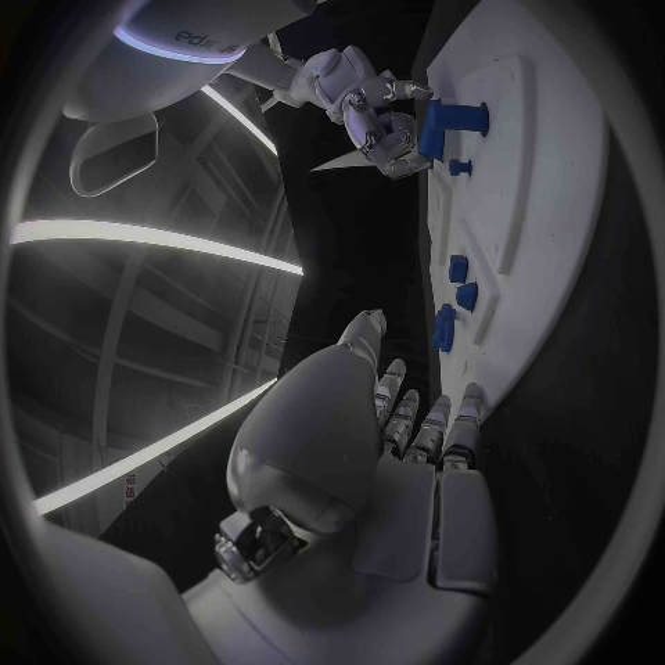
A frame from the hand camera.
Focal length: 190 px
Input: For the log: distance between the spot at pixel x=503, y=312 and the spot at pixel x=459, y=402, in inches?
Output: Around 4.1 inches.
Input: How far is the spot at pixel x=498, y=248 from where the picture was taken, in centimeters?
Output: The depth is 8.4 centimeters.
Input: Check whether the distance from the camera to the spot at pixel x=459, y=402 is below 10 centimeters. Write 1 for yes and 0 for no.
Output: 0
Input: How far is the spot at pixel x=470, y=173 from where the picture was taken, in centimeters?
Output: The camera is 11.3 centimeters from the spot at pixel x=470, y=173.
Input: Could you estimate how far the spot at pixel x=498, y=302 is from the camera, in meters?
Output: Around 0.098 meters.
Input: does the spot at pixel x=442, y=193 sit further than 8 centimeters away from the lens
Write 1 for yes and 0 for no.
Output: 1
